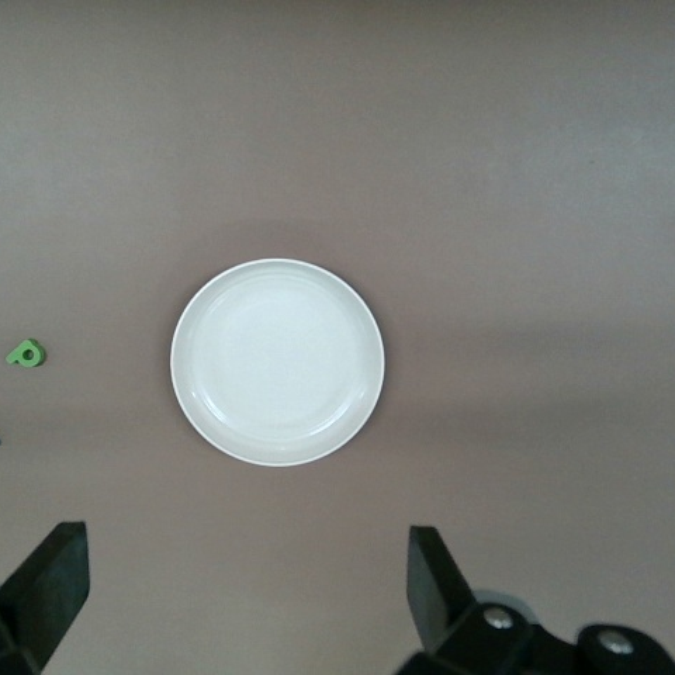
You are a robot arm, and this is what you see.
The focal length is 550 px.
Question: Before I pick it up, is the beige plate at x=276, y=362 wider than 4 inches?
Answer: Yes.

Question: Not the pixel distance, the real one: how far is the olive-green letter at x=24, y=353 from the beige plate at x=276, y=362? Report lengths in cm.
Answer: 24.6 centimeters.

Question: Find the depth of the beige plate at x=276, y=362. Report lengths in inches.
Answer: 20.7 inches.

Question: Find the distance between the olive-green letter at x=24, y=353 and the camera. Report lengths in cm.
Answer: 52.9 centimeters.

